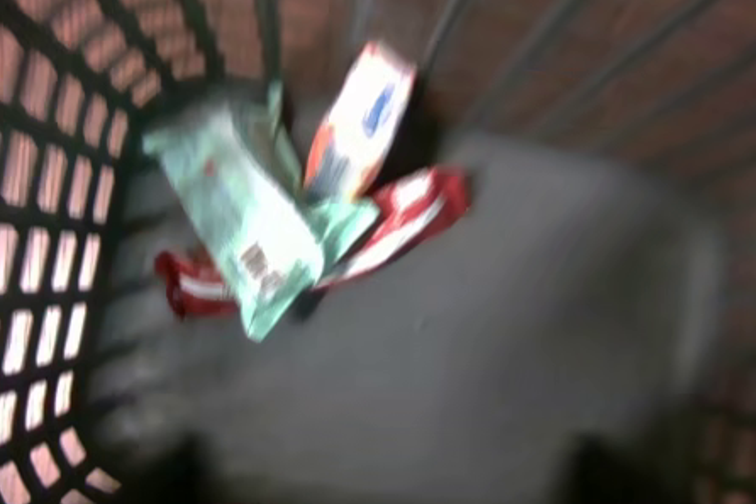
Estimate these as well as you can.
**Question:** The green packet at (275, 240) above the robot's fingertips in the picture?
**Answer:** Yes.

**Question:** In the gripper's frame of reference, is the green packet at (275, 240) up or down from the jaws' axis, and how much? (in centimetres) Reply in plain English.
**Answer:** The up/down offset of the green packet at (275, 240) from the tool axis, in the gripper's own frame, is 3.1 centimetres down.

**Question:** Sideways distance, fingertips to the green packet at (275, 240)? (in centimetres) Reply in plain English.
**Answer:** The left/right gap between the gripper fingers and the green packet at (275, 240) measures 5.3 centimetres left.

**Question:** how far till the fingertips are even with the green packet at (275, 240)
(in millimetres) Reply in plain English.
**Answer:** The gripper's remaining advance to be level with the green packet at (275, 240) is 168 millimetres.

